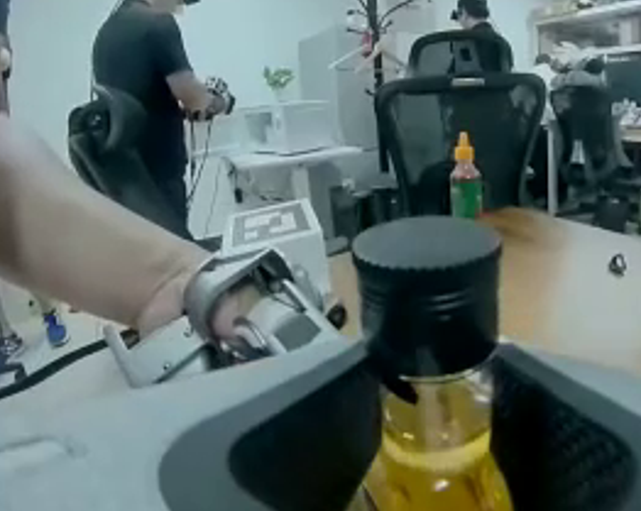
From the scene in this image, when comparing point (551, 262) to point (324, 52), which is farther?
point (324, 52)

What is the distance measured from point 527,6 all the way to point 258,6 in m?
2.85

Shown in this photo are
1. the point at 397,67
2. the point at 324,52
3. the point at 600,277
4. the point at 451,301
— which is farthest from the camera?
the point at 324,52

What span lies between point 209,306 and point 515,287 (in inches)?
14.77

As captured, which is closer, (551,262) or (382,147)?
(551,262)

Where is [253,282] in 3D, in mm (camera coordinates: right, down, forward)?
(-40, 16, 231)

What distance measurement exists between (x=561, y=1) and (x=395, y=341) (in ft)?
15.01

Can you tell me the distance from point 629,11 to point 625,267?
3.81 metres

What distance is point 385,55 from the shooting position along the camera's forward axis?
163.8cm

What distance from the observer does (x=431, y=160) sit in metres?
1.05

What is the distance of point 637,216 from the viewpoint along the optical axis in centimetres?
211.5

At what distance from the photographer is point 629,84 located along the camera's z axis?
2.01 metres

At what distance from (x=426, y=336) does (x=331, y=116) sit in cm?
224.0

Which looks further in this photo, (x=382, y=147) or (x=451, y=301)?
(x=382, y=147)

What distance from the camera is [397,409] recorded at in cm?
10.6

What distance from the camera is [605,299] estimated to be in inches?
14.10

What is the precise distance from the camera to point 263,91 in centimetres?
267.6

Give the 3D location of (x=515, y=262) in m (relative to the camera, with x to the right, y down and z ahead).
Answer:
(0.278, 0.021, 0.495)

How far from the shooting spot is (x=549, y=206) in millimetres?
2573

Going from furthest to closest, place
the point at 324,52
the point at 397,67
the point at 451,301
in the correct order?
1. the point at 324,52
2. the point at 397,67
3. the point at 451,301

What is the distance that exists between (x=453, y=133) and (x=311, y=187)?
57.03 inches

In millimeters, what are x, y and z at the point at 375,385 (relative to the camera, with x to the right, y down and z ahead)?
(14, 37, 106)

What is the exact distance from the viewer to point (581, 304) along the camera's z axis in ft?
1.20
